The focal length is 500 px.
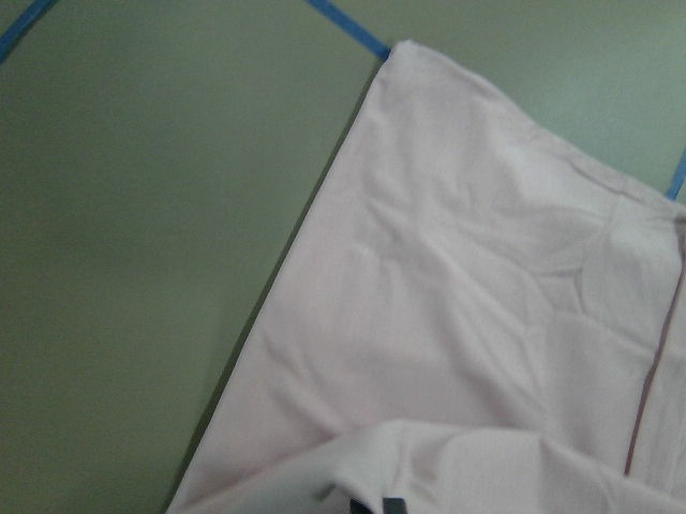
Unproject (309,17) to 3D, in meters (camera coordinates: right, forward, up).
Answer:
(-0.022, 0.313, 0.153)

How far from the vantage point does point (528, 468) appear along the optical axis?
280mm

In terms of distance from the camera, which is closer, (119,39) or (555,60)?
(119,39)

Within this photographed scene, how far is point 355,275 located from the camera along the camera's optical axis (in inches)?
11.71

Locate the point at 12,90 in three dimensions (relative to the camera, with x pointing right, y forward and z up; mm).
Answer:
(-180, 269, 92)

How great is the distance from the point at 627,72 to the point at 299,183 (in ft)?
0.856

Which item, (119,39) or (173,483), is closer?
(173,483)

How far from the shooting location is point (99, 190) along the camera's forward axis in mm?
274

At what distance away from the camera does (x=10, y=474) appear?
248mm

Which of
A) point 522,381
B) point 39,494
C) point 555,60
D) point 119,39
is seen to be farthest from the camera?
point 555,60

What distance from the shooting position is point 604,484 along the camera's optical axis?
292mm

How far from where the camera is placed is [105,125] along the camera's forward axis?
0.279 metres

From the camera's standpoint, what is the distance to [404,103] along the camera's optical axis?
31.9cm

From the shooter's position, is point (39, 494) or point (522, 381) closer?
point (39, 494)

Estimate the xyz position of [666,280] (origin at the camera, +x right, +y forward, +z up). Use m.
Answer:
(0.226, 0.348, -0.014)

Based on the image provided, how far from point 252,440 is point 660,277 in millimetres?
294

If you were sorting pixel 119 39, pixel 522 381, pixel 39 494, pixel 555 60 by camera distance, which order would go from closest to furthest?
pixel 39 494 < pixel 119 39 < pixel 522 381 < pixel 555 60

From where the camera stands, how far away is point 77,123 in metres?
0.276

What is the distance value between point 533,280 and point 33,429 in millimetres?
299

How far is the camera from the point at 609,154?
0.353 metres

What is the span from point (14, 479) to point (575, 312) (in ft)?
1.102

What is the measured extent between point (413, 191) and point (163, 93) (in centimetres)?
15.9

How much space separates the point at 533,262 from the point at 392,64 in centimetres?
15.8
